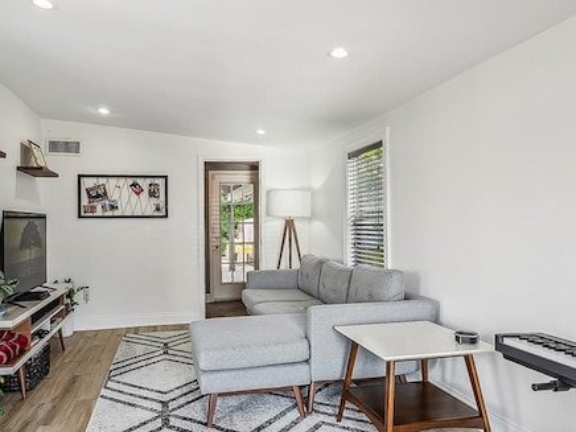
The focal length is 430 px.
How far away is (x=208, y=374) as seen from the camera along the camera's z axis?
8.54 feet

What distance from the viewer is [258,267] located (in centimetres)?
598

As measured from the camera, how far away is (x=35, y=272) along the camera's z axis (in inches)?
144

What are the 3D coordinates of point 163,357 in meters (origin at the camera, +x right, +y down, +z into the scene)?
(-1.17, 1.32, 3.91)

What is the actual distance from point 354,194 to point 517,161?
6.96ft

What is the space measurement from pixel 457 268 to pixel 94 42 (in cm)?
273

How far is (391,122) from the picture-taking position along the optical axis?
3725 millimetres

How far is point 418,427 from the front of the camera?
2226 millimetres

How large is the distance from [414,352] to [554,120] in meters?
1.34

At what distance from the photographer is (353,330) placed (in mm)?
2653

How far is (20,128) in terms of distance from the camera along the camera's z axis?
3.97 m

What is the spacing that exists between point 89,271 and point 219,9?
3.85 m

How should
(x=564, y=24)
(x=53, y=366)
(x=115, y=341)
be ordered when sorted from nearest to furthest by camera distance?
1. (x=564, y=24)
2. (x=53, y=366)
3. (x=115, y=341)

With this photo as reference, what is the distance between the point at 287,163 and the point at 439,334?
11.7 ft

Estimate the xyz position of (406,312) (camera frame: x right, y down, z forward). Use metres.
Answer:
(0.80, 0.66, 2.99)

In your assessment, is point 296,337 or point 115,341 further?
point 115,341

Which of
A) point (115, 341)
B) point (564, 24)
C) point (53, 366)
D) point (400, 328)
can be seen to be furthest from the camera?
point (115, 341)

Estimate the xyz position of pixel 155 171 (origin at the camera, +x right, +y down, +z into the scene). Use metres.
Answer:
(-1.64, -0.55, 5.14)

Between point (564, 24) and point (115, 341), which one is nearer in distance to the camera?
point (564, 24)

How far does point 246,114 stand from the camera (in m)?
4.06

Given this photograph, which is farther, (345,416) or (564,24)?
(345,416)

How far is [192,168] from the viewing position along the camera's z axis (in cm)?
527

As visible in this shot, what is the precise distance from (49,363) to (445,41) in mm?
3846
